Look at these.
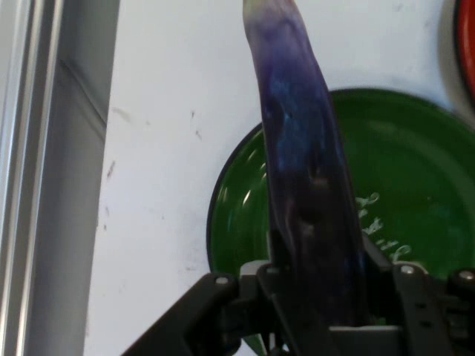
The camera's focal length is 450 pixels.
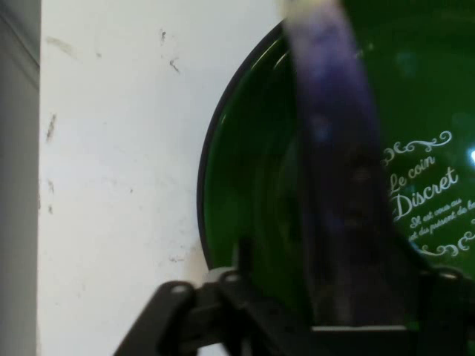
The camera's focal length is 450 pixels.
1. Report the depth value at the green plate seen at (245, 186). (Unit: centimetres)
25.6 cm.
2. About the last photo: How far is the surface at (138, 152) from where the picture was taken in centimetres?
29.5 cm.
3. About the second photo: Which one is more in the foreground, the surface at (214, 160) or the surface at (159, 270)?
The surface at (214, 160).
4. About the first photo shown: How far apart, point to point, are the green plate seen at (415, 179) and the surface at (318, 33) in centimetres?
14.2 cm.
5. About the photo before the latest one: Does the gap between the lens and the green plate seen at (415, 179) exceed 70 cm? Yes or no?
No.
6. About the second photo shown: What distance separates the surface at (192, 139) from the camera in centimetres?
28.3 cm.
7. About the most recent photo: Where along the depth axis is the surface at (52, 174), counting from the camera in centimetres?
31.6 cm.
